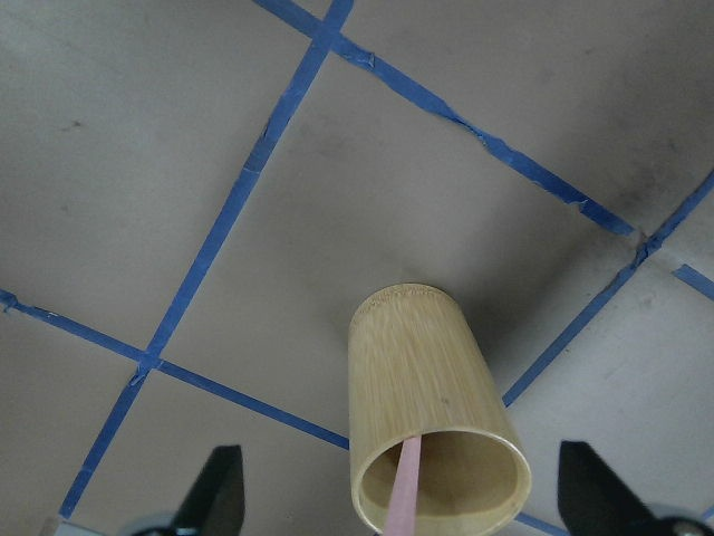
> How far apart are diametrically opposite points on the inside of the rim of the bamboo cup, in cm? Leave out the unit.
8
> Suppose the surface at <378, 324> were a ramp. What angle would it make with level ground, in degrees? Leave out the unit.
90
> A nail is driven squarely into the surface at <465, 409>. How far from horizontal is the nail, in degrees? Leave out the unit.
0
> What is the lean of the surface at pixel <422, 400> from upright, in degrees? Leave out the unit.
1
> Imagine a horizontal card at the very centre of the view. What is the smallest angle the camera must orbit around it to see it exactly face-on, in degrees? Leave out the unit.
27
